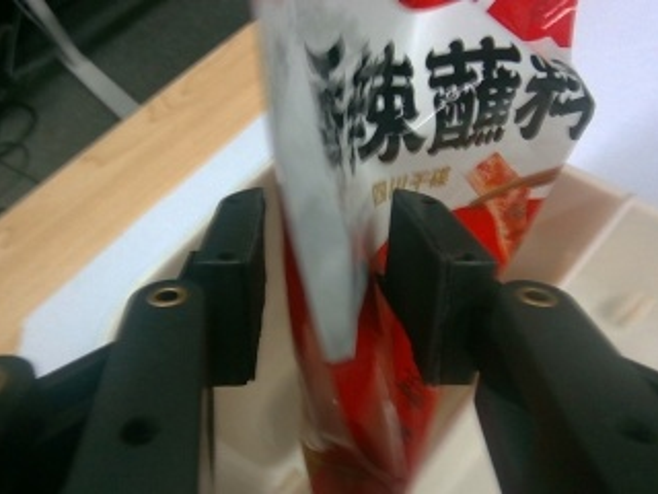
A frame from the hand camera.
Query: Tell me the distance from the camera to the spot at (50, 318).
Result: 0.21 metres
Query: Measure how much further back the spot at (56, 122) is relative to the spot at (585, 31).
Result: 1.06 metres
Query: What is the distance between the camera and the spot at (35, 120)?
Result: 1.34 metres
Query: Guess how far the spot at (638, 280) is from the lens.
Result: 0.18 metres
Query: Find the distance between the spot at (50, 318) and the spot at (134, 68).
Result: 1.41 metres
